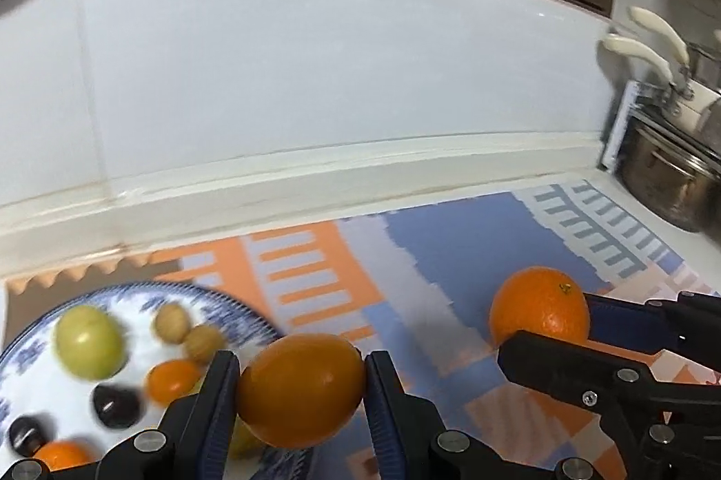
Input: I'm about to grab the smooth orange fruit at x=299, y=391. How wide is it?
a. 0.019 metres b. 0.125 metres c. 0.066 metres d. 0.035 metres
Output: d.
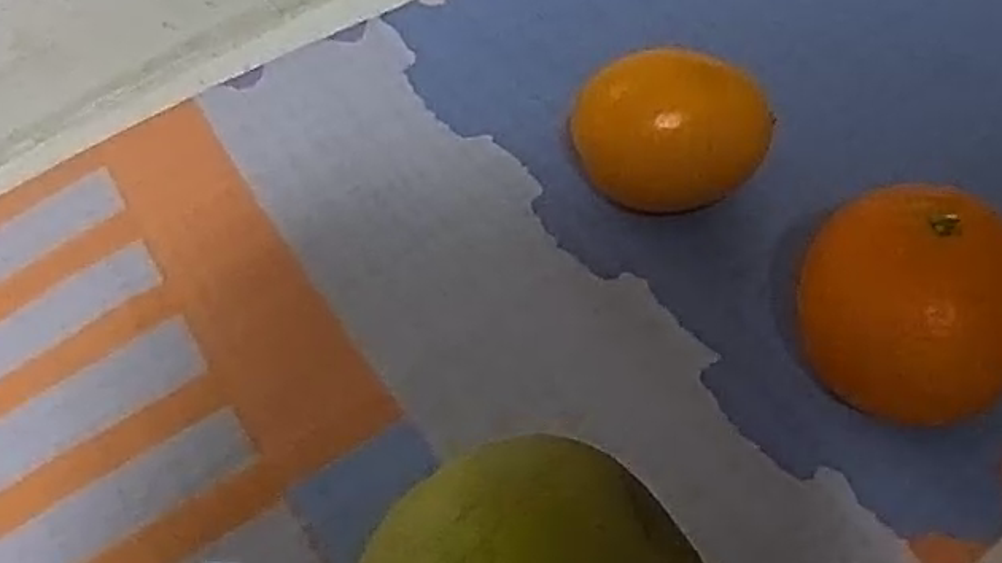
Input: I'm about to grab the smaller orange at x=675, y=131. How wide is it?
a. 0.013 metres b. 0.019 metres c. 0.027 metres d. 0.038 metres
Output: d.
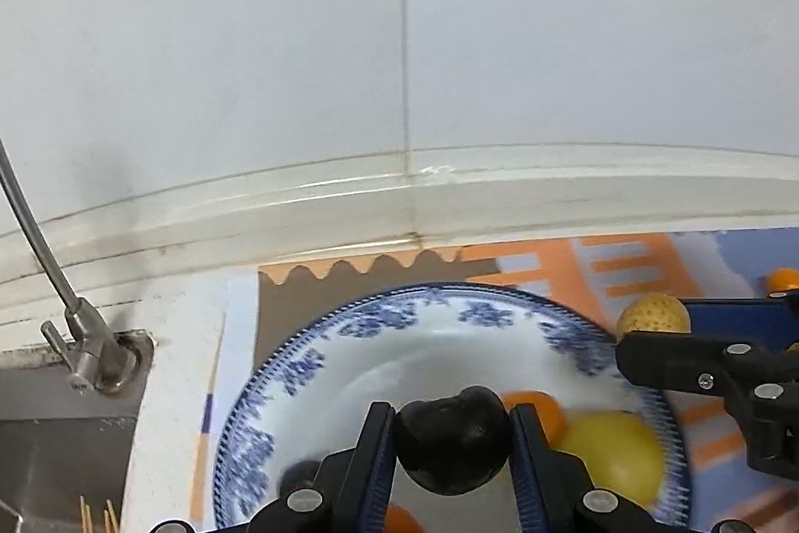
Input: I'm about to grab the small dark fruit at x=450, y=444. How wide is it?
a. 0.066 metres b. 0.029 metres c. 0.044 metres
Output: b.
